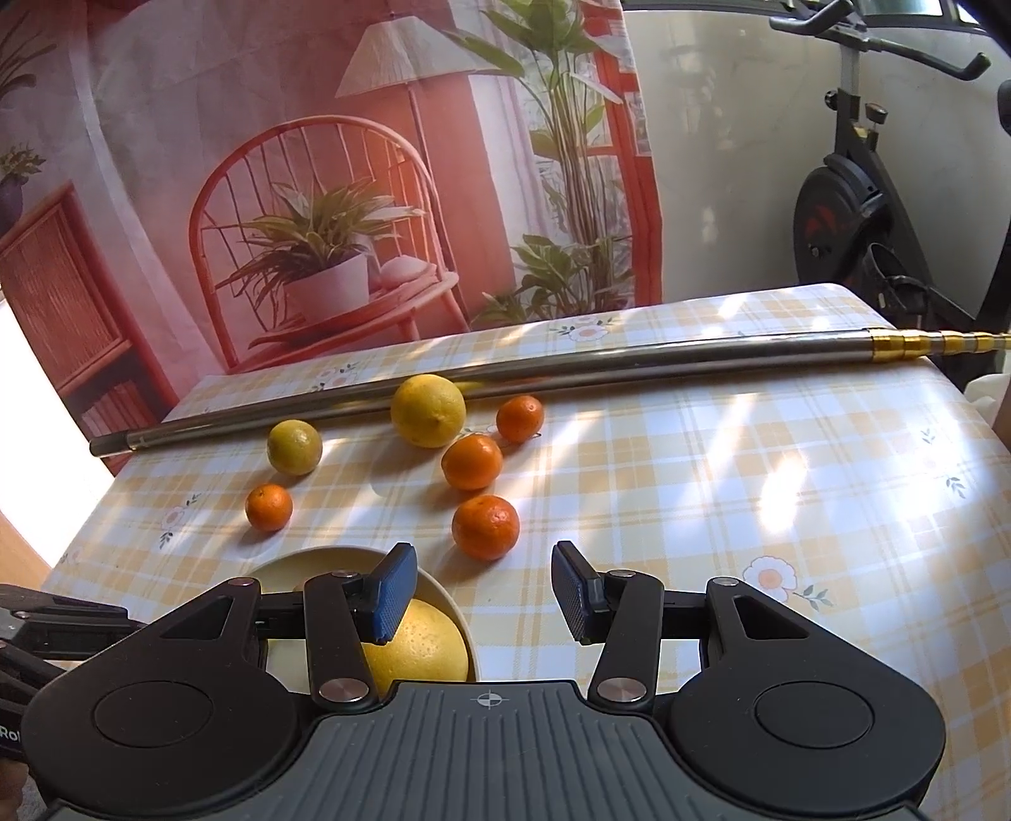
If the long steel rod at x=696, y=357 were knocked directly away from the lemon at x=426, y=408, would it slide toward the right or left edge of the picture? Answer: right
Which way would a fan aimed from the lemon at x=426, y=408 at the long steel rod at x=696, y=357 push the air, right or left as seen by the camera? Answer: right
